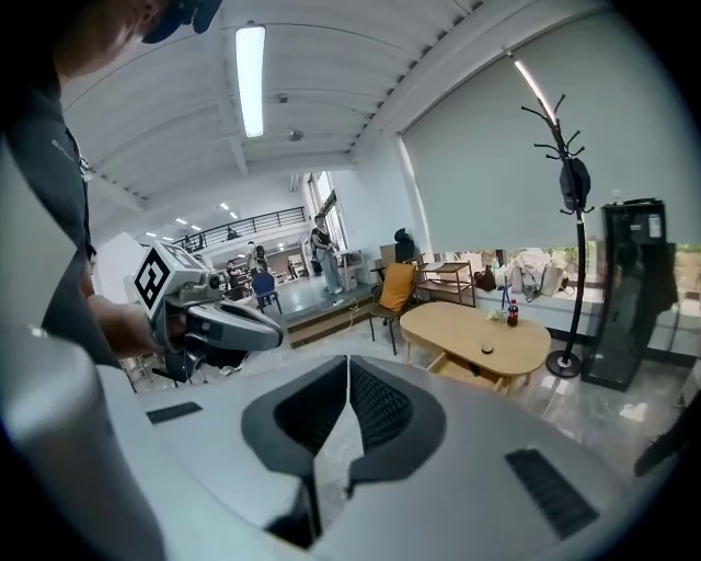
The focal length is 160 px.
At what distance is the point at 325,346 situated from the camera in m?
1.932

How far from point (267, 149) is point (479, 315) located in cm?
326.3

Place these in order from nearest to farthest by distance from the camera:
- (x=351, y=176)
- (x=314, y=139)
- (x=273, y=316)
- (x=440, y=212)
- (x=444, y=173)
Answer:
(x=444, y=173) → (x=440, y=212) → (x=314, y=139) → (x=273, y=316) → (x=351, y=176)

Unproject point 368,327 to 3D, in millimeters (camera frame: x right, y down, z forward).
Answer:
(239, 717, 2222)

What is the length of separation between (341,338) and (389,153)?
2704 mm

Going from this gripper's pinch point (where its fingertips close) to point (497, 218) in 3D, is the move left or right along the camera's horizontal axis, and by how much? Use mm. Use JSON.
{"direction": "right", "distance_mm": 1484}

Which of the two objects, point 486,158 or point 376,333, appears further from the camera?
point 376,333

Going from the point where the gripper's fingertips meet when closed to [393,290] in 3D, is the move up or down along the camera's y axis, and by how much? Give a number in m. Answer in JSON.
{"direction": "down", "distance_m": 0.110}

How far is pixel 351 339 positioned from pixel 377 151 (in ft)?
9.299

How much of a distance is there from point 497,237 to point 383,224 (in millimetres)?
1740

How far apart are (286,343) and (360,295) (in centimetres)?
148.0

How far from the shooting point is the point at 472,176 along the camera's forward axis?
1.367 m

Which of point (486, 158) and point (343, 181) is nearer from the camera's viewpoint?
point (486, 158)

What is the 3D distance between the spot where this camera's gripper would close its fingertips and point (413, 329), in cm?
111.3

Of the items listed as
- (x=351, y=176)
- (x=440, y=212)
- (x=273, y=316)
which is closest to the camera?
(x=440, y=212)

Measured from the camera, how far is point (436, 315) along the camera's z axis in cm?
116.7

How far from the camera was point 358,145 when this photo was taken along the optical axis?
2478 mm

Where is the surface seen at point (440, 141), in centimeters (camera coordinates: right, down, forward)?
(107.1, -160.0, 150.3)

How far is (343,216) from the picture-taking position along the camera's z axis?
13.366ft

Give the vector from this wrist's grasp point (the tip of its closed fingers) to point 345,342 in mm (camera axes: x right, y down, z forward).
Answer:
(-65, 777, 1849)

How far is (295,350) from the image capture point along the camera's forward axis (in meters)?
1.974

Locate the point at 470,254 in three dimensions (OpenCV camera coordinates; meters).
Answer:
(1.523, -0.266, 1.832)

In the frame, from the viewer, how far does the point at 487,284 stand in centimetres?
138.2

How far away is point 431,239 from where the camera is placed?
2193mm

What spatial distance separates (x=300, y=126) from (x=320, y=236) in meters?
1.925

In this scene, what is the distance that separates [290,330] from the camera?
2307mm

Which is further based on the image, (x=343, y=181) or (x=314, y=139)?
(x=343, y=181)
